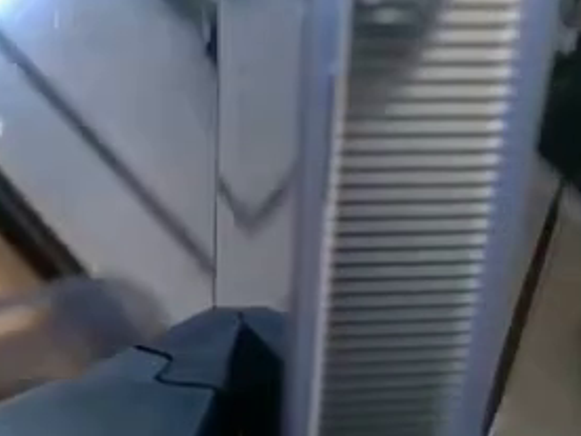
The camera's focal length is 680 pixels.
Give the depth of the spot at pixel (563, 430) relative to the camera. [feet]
8.5 feet

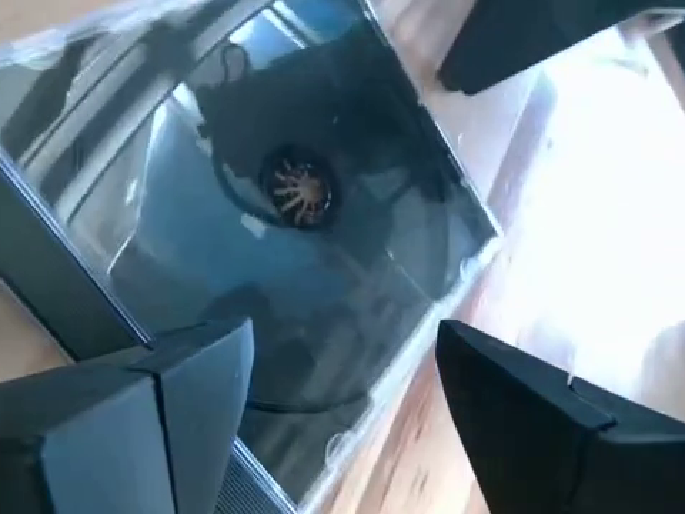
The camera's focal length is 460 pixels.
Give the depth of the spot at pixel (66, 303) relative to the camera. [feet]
0.3 feet

